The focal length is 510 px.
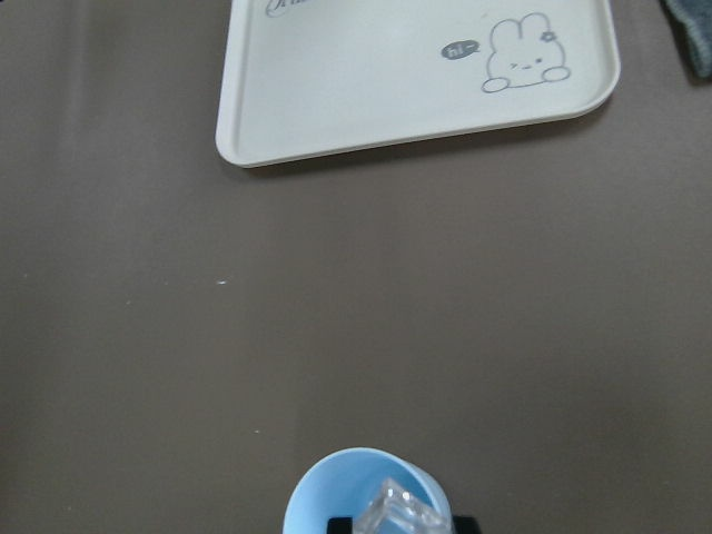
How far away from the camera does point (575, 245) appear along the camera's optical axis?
320 mm

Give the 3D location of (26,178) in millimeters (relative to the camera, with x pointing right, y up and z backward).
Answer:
(-329, 86, -509)

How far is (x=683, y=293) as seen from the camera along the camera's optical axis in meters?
0.29

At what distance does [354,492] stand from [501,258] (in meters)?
0.17

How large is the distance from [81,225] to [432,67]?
334 mm

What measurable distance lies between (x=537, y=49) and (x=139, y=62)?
376 millimetres

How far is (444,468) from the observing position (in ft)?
0.99

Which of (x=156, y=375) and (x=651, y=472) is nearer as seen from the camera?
(x=651, y=472)

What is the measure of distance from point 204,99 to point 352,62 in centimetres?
14.2

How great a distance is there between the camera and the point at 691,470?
10.45 inches

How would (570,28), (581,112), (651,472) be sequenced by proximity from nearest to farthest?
(651,472) < (581,112) < (570,28)

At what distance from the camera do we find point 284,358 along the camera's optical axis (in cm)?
35.9

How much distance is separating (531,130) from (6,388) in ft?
1.53

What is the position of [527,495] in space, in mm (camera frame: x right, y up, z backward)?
(95, -128, -285)

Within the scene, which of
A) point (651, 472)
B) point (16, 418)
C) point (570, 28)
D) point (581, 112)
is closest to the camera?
point (651, 472)

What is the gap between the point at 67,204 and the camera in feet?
1.57

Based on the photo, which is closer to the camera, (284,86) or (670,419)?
(670,419)

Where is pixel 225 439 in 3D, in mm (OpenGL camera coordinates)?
(-91, -120, -354)

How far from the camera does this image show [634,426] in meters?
0.28

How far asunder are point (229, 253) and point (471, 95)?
0.22 meters

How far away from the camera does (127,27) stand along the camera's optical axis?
21.04 inches

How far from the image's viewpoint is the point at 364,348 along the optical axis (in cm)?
34.3
